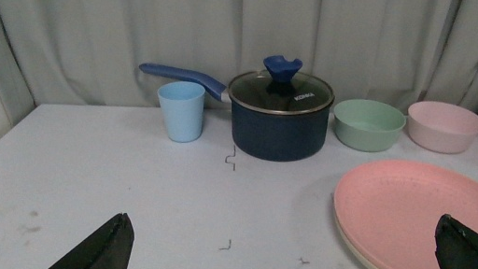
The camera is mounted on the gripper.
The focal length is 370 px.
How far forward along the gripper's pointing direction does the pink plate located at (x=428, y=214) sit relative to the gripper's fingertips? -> Roughly 28.5 cm.
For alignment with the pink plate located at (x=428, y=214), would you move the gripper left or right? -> Right.
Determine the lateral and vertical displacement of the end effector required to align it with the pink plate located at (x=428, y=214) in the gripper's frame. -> Right: 23.0 cm, then down: 25.1 cm.
